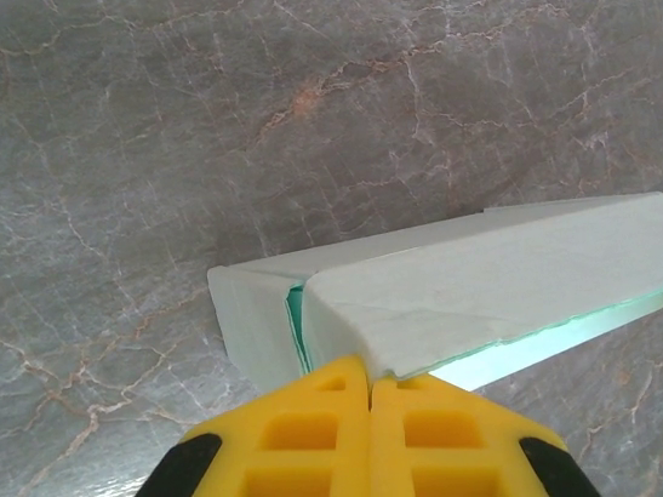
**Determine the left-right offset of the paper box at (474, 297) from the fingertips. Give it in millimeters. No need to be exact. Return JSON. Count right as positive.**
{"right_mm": 23}

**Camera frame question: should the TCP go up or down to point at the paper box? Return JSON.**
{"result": "up"}

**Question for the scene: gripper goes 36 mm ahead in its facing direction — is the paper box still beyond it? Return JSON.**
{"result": false}

